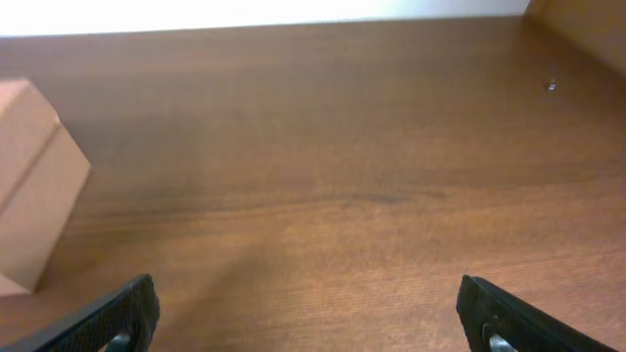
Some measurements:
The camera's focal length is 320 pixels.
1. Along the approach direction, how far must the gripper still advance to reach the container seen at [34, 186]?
5.8 in
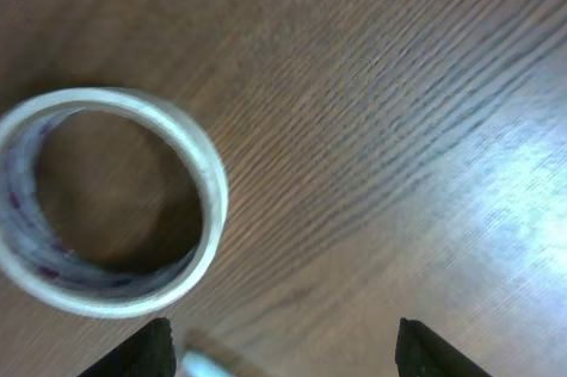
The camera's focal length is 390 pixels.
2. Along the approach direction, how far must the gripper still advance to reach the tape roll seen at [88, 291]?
2.2 in
